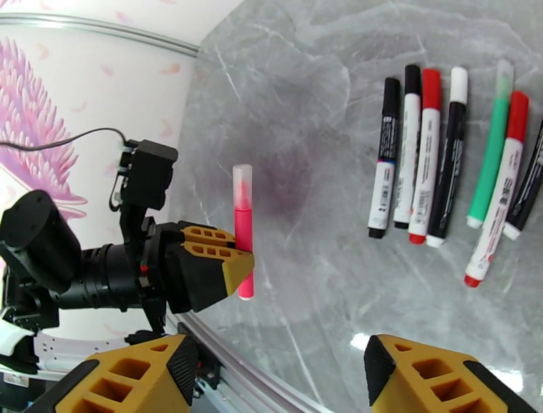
If the black cap located at (411, 69) were shoved sideways into the pinkish pen cap located at (241, 172), which side of the black cap located at (411, 69) would take the hit, right or left, as the camera sees it?
=> left
In top-left-origin pixel coordinates, is the y of the pinkish pen cap located at (241, 172) minus the y of the black cap located at (411, 69) positive or negative?
=> positive
From this camera angle, which side of the black cap located at (411, 69) should you avoid searching to find the pinkish pen cap located at (241, 172): right or left?
=> right
